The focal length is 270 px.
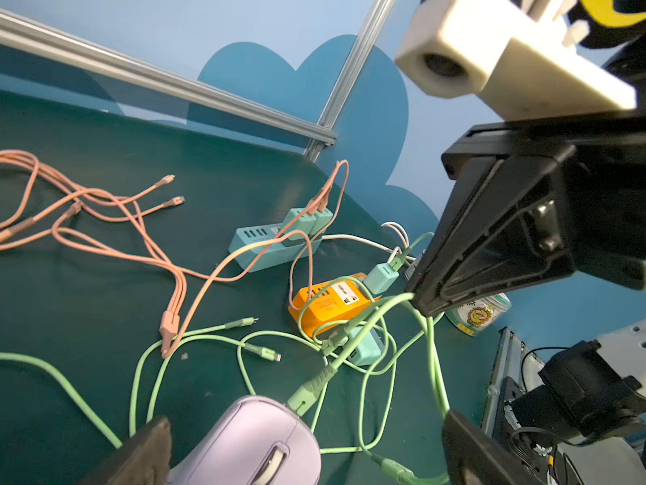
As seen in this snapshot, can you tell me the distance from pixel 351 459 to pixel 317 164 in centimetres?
73.9

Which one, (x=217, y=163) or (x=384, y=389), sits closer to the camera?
(x=384, y=389)

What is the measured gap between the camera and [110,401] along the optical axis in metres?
0.169

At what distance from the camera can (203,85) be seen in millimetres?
505

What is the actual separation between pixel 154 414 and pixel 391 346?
290 millimetres

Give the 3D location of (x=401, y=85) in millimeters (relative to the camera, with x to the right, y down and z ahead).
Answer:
(192, -361, 717)

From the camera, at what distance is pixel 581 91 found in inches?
4.55

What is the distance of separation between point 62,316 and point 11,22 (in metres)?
0.354

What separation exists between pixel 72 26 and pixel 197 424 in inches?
21.22

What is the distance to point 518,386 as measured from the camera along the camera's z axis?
0.459m

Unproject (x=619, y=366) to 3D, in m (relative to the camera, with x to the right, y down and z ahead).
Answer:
(0.341, 0.134, 0.326)

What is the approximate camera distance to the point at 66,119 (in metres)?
0.357

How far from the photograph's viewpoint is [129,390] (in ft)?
0.591

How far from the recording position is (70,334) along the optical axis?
0.604ft

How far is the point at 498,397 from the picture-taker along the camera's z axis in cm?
41.4

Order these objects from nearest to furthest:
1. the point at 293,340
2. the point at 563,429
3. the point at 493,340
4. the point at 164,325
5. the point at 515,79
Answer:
the point at 515,79 → the point at 164,325 → the point at 293,340 → the point at 563,429 → the point at 493,340

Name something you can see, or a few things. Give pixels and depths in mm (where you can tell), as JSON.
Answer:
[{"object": "orange power strip", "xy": [326, 304], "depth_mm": 314}, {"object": "jar", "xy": [477, 314], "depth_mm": 500}, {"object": "mouse", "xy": [255, 445]}, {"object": "teal strip", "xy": [273, 250], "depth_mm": 340}]

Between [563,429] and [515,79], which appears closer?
[515,79]
